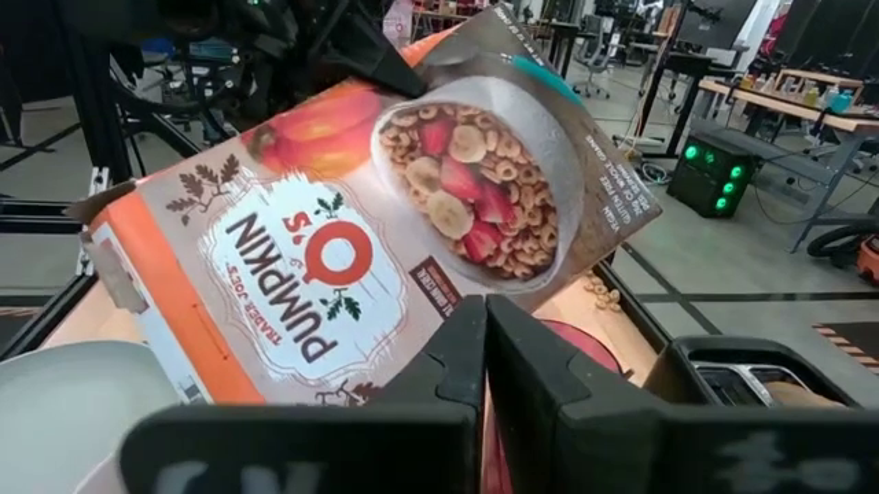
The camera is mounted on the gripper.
Query: How far ahead of the fingertips is the box seen at (344, 235), measured along the gripper's pointing direction? Reply in plain English.
Result: Around 16.4 cm to go.
Query: quick check: the box seen at (344, 235) left or right of the tool tip
Reply in plain English.
Result: Left for the box seen at (344, 235).
